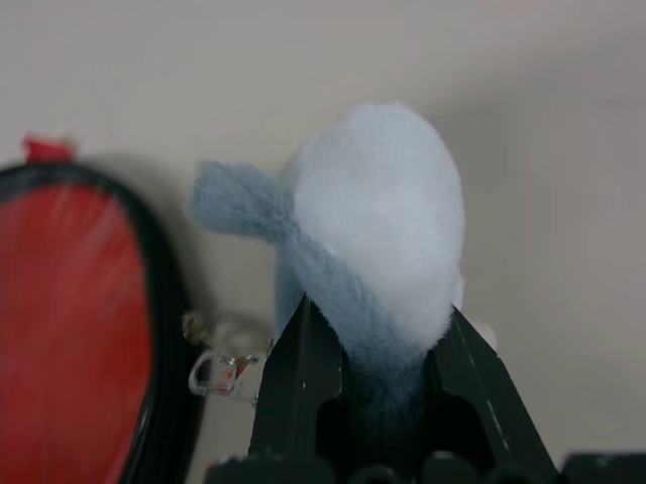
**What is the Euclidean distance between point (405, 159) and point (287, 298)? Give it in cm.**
3.8

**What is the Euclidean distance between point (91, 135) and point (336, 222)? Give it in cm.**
20.0

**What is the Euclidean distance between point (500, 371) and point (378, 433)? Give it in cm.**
2.2

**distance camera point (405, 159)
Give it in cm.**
7.2

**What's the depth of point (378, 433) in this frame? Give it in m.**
0.066

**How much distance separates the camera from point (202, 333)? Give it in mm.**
159

